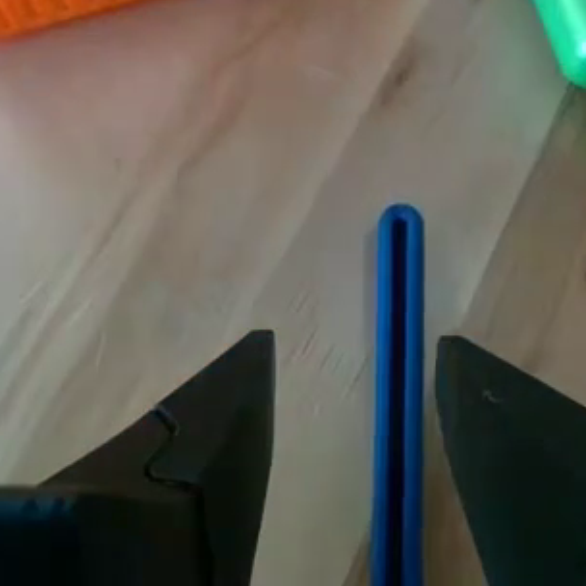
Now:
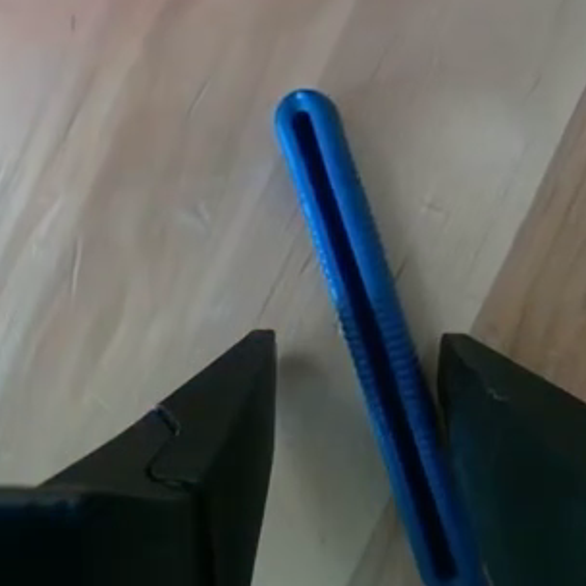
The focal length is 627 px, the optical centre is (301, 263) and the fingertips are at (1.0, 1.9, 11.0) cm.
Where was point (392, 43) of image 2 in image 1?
[363, 193]
